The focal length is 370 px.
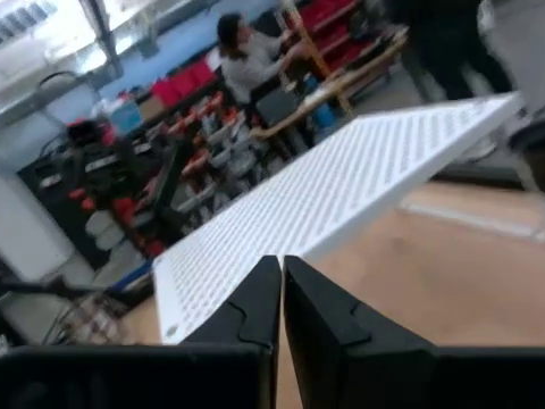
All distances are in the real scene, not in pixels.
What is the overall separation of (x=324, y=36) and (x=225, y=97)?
2200 millimetres

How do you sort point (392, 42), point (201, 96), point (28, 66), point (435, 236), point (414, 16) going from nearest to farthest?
1. point (435, 236)
2. point (414, 16)
3. point (201, 96)
4. point (392, 42)
5. point (28, 66)

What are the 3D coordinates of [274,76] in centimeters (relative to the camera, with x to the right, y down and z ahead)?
(0.7, -81.9, 237.8)

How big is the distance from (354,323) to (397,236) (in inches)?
16.74

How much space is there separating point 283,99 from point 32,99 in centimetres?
308.6

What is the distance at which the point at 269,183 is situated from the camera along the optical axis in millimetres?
454

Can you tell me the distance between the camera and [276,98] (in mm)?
2360

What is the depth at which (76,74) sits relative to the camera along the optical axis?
12.526 ft

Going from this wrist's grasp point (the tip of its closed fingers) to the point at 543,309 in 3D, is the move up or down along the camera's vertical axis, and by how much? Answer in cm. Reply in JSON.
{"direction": "down", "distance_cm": 5.9}

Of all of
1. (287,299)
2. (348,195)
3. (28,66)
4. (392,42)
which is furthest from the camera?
(28,66)

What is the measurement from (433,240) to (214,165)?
2027mm

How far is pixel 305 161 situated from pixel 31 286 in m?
0.573

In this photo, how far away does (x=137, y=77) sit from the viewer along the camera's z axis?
400.3 cm

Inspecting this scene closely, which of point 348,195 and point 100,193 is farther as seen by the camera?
point 100,193

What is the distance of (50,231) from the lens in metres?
4.161

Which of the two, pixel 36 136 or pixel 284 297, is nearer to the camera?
pixel 284 297

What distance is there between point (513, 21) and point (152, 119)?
4.506 metres

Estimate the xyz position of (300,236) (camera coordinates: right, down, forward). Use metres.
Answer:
(0.020, 0.024, 0.279)

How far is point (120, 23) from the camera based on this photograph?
3762 millimetres

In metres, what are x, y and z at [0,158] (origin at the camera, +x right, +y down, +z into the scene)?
(-3.078, -0.523, 3.905)

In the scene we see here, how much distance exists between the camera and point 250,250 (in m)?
0.308

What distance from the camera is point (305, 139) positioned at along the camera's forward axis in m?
2.735

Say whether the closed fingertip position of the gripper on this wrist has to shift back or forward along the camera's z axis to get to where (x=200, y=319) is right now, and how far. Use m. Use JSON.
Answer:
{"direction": "forward", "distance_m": 0.138}

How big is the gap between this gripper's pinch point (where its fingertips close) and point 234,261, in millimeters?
199

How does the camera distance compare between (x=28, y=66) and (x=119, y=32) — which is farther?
(x=119, y=32)

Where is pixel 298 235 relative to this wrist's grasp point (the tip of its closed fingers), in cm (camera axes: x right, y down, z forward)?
(1.8, 0.4, 17.4)

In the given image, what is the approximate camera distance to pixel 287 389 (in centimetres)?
34.4
